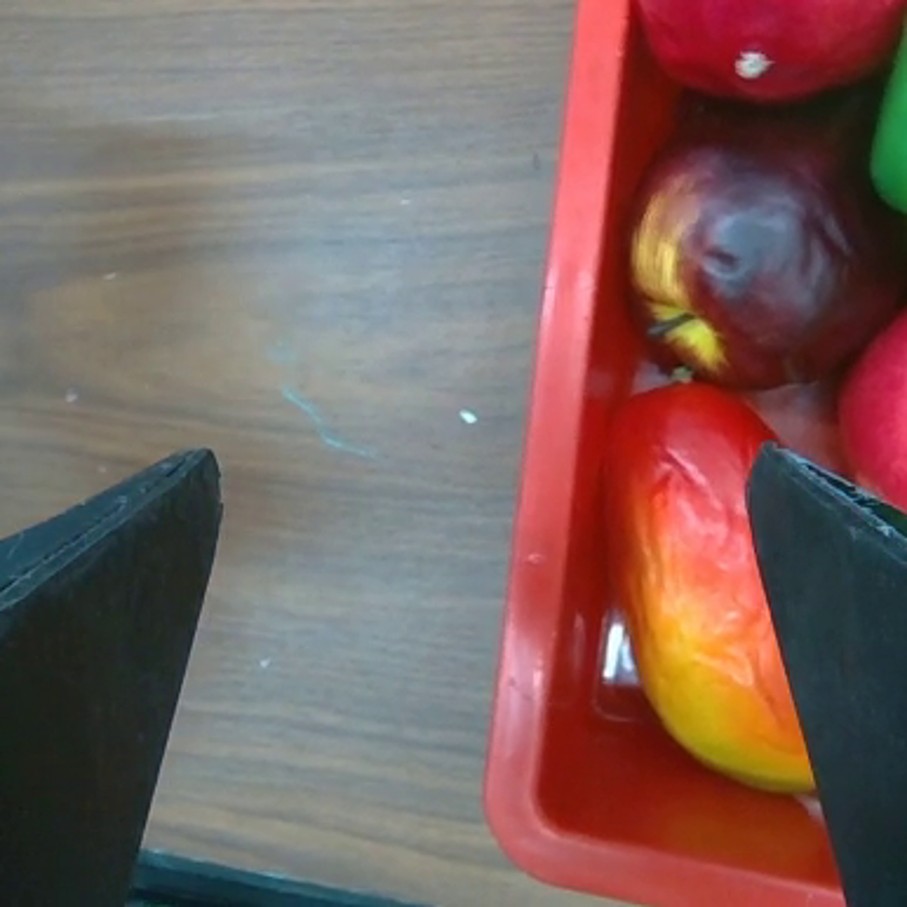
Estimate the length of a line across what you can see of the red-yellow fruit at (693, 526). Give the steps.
Actual size ≈ 10.5 cm
Edges: (677, 381), (721, 771)
Size in pixels = sqrt((721 - 677)^2 + (771 - 381)^2) = 392 px
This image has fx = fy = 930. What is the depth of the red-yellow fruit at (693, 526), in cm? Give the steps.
Depth = focal length * actual size / size in pixels = 930 * 10.5 / 392 = 24.9 cm
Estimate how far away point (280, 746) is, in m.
0.316
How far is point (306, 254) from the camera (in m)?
0.328
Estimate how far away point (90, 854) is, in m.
0.102
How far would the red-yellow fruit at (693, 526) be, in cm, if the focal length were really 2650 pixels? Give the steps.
Depth = focal length * actual size / size in pixels = 2650 * 10.5 / 392 = 71.0 cm
